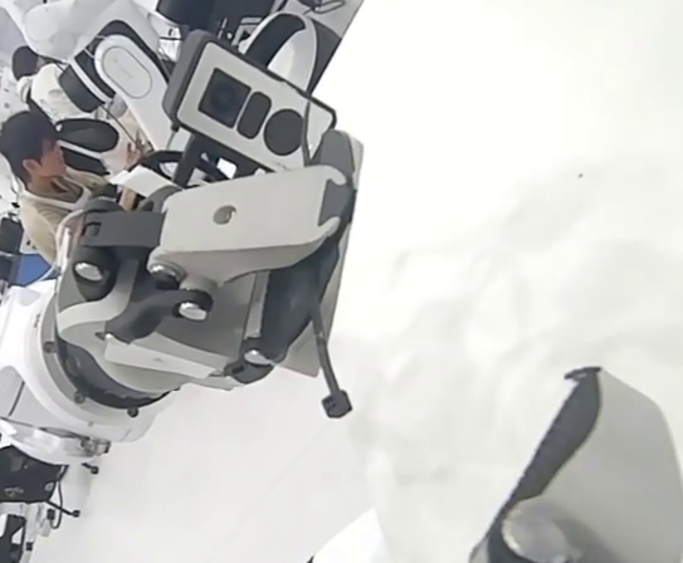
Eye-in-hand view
**quick check: the spot at (336,15) or the spot at (473,78) closer to cam? Use a full sentence.**
Comparing how far the spot at (336,15) and the spot at (473,78) are from the camera, the nearer is the spot at (473,78).

**Checking: how far is the spot at (444,91) from my camera right now (mm)? Use a full sentence.**
From the viewpoint of this photo, the spot at (444,91) is 415 mm away.

**How far do you reckon the spot at (411,19) is from the spot at (447,77) (mm)? Use a full sentence.**
The distance from the spot at (411,19) to the spot at (447,77) is 89 mm.

**Compute the depth of the spot at (505,102) in camera coordinates. Give it in mm. Use a full sentence.**
Looking through the camera, the spot at (505,102) is about 364 mm away.

**When you look at this picture and think about how far things are from the camera, which would you say is nearer, the spot at (155,464) or the spot at (447,77)? Use a full sentence.**
Between the spot at (155,464) and the spot at (447,77), the one closer to the camera is the spot at (447,77).

